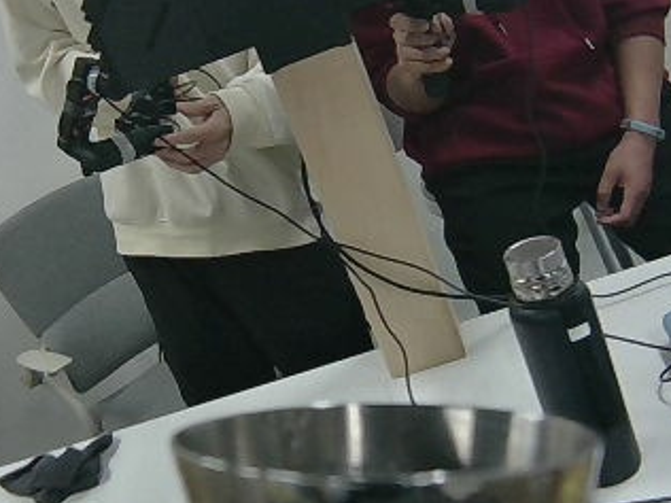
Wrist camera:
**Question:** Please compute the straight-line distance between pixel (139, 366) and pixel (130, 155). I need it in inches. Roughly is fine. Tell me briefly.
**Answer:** Straight-line distance, pixel (139, 366) to pixel (130, 155): 46 in.

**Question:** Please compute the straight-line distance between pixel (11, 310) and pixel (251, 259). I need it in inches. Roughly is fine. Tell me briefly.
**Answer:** Straight-line distance, pixel (11, 310) to pixel (251, 259): 44 in.

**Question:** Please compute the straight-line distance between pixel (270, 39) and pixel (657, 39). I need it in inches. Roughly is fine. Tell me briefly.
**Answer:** Straight-line distance, pixel (270, 39) to pixel (657, 39): 31 in.

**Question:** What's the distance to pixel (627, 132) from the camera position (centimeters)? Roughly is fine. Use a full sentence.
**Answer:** Pixel (627, 132) lies at roughly 155 cm from the camera.

